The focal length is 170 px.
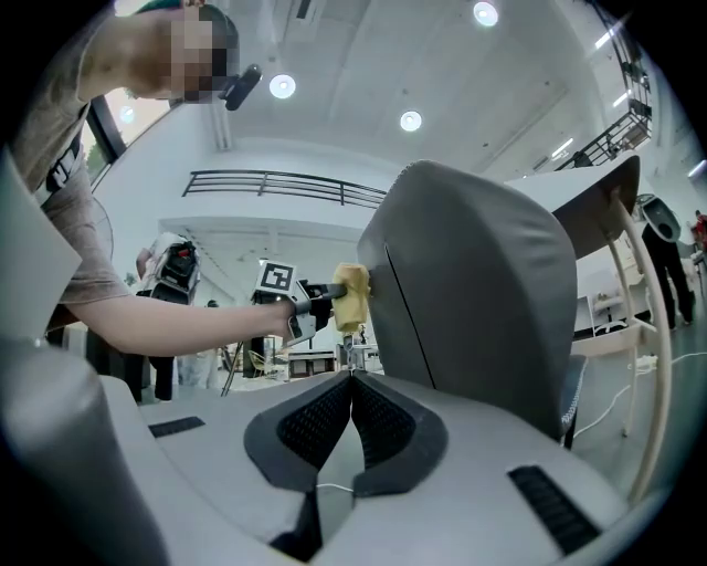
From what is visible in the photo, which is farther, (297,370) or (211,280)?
(211,280)

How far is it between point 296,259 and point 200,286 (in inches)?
113.80

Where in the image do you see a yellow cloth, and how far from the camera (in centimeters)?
(352, 300), 39.3 centimeters

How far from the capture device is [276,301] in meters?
0.300

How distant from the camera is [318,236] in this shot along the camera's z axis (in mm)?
3196

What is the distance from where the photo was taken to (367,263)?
0.394m

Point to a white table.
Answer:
(602, 187)

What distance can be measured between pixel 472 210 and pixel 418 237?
86 mm

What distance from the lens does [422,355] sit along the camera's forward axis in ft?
0.832

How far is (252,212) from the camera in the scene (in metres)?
2.200

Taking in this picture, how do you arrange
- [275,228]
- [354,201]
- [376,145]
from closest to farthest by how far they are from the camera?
[275,228], [354,201], [376,145]

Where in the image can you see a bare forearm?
[181, 321]

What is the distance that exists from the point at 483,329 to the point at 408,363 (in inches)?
7.12

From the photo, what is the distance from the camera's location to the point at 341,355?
16.337ft

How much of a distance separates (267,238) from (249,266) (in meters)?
1.629

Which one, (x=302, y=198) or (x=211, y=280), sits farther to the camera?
(x=211, y=280)

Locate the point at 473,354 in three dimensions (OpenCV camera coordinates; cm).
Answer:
(14.1, 7.9, 16.3)

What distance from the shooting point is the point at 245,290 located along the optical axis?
5.894 metres

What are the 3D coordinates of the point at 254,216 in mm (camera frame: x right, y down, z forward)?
(-1496, -1071, 2202)

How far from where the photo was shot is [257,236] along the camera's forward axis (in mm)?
2978
